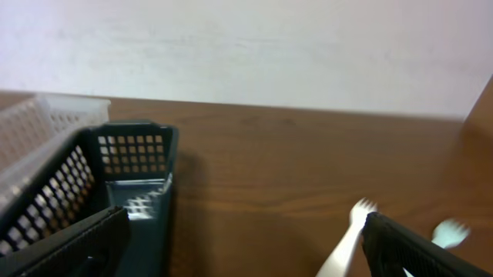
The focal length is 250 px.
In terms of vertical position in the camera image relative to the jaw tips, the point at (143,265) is further down.
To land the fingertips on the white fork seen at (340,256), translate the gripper 105 millimeters to the right, 162 millimeters down and 124 millimeters forward.
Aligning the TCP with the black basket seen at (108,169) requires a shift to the left.
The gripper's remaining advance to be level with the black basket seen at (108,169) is 228 millimeters.
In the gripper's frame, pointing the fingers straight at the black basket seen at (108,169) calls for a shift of 193 millimeters to the left and 116 millimeters down.
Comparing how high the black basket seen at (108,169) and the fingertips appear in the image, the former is higher.
